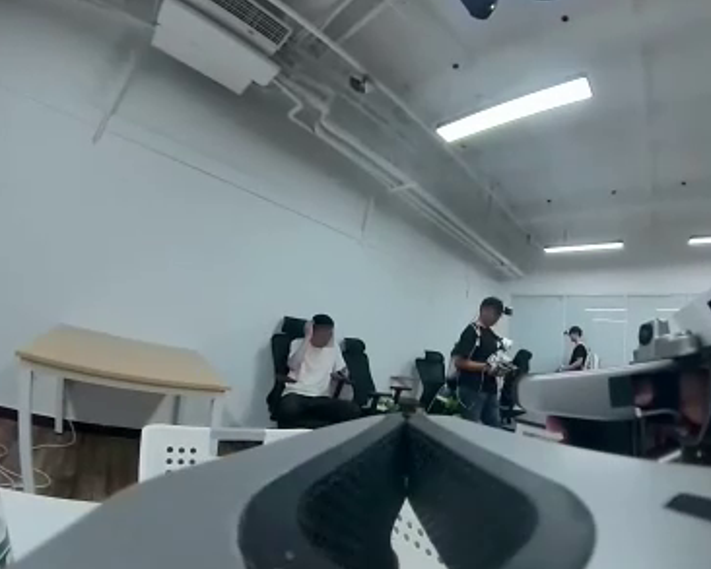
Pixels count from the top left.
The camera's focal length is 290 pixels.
Question: Which has the lower depth value, the point at (239,247) or the point at (329,294)?
Answer: Comparing the point at (239,247) with the point at (329,294), the nearer to the camera is the point at (239,247).

Question: Estimate depth: the point at (270,61).
Answer: The camera's distance to the point at (270,61) comes out to 1.84 m.

Question: Check if the point at (346,292) is closer to camera than the point at (574,214). Yes or no?
Answer: yes

